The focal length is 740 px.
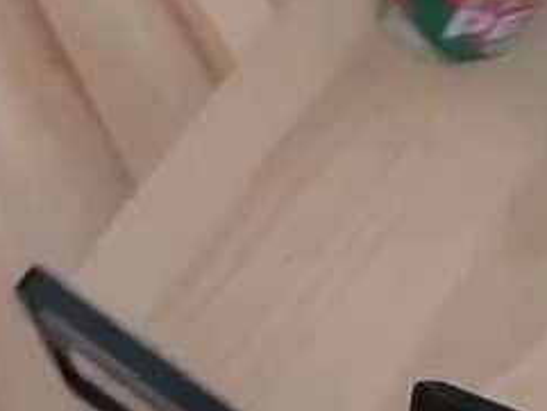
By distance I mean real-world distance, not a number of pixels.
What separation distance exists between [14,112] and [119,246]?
0.218m

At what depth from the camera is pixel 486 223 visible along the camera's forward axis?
0.969 ft

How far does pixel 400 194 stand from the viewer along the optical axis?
0.294 meters

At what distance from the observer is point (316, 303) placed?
0.889 feet

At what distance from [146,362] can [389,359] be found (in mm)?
92

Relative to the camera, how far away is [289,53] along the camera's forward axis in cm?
31.2

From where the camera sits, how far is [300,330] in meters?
0.266

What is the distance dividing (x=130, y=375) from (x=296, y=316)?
0.071 meters

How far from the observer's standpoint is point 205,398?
0.218 meters

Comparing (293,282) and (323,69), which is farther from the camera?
(323,69)

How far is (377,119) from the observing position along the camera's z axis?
30.6 centimetres

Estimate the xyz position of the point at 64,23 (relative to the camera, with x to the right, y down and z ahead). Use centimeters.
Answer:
(-13.6, -11.8, 47.5)

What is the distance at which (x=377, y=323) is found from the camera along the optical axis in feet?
0.893

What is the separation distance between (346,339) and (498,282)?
6.1 centimetres

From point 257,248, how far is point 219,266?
0.053 ft

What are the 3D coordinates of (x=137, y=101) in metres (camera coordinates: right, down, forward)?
(-0.086, -0.065, 0.460)

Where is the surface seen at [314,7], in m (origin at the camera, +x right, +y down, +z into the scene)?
(0.015, -0.081, 0.322)

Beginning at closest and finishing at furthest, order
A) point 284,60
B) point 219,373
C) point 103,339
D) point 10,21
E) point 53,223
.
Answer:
point 103,339, point 219,373, point 284,60, point 53,223, point 10,21

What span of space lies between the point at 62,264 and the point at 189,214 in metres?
0.164

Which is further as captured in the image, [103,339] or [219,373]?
[219,373]

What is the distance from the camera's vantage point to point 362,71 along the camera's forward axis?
0.313 meters

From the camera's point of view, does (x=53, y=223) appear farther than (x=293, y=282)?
Yes

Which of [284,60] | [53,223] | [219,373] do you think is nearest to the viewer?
[219,373]
